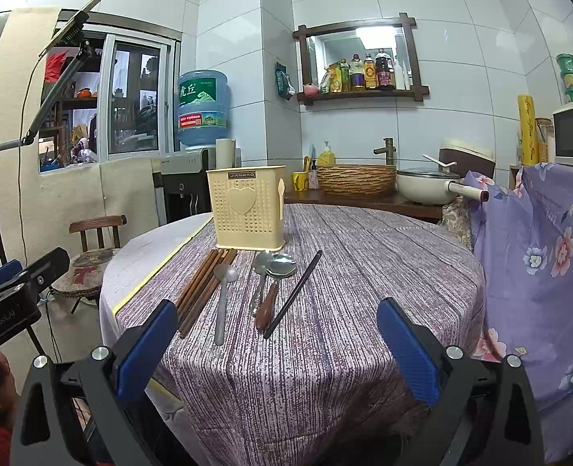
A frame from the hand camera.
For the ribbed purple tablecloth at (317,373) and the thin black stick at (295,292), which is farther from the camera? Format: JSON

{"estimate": "thin black stick"}

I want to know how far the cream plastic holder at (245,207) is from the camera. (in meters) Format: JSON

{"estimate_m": 0.441}

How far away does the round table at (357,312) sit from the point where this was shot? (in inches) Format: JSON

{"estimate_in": 10.1}

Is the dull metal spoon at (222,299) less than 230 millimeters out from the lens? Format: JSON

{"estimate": false}

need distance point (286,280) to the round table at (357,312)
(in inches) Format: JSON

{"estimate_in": 4.7}

